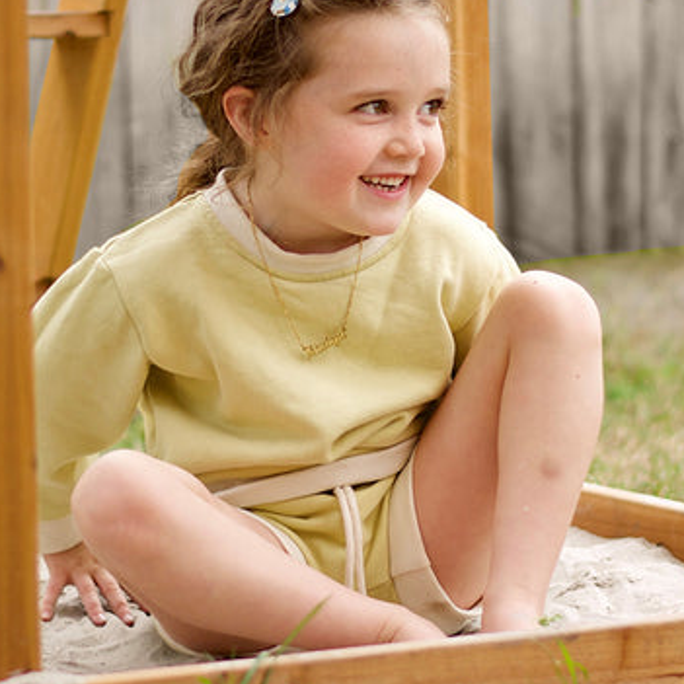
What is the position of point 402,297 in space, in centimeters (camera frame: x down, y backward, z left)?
(-5, -457, -7)

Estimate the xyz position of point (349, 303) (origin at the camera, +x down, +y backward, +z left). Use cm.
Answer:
(-5, -454, -1)

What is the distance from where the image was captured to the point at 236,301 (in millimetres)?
4459

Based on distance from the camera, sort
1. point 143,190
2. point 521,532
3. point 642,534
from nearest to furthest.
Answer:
1. point 521,532
2. point 642,534
3. point 143,190

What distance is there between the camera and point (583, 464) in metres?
4.29

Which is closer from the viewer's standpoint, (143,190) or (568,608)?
(568,608)

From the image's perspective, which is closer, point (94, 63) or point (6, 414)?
point (6, 414)

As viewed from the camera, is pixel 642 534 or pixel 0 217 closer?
pixel 0 217

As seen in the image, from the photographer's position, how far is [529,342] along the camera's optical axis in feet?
14.0

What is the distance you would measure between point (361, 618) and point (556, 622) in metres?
0.56

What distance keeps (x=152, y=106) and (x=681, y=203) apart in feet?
6.10

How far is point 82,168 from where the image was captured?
6405 mm

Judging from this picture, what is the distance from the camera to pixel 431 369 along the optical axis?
182 inches

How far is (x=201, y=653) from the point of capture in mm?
4277

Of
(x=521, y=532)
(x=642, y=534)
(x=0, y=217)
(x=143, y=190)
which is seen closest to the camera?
(x=0, y=217)

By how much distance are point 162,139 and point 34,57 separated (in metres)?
0.41

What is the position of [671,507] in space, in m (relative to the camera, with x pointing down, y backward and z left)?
(0.25, -5.65, -0.49)

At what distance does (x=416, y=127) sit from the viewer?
4.33 meters

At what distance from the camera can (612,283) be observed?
34.8 ft

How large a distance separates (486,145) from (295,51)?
117cm

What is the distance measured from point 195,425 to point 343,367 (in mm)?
192

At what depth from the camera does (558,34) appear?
1033 centimetres

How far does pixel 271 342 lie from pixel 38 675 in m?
0.98
